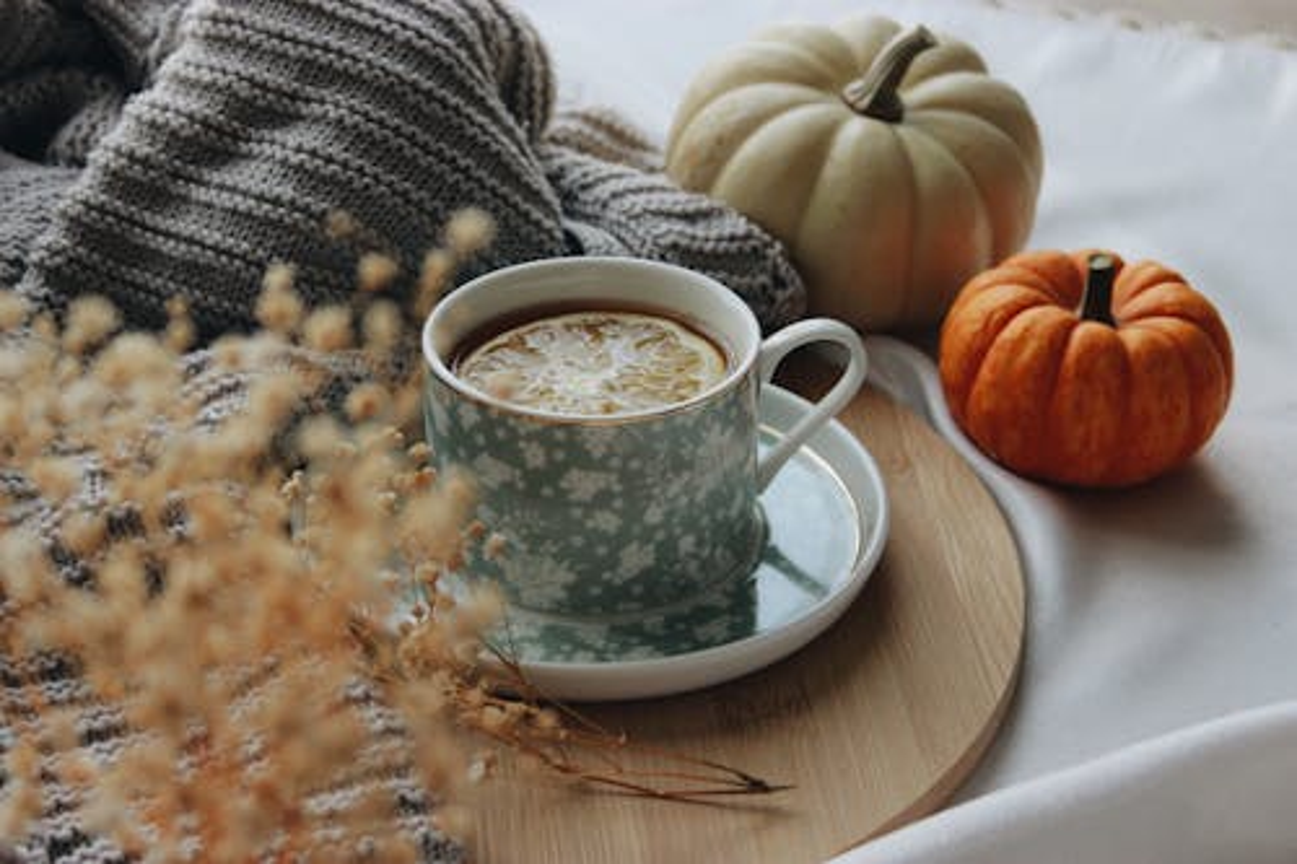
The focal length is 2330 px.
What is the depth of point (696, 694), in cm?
57.8
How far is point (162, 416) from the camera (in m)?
0.615
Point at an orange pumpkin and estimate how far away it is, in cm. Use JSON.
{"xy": [1085, 367], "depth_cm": 65.6}
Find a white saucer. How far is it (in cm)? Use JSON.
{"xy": [735, 611], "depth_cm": 60.2}
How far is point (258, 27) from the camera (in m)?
0.677
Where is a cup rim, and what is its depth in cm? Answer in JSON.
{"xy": [592, 265], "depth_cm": 62.5}
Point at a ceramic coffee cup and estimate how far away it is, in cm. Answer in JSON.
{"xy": [621, 465], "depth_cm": 57.5}
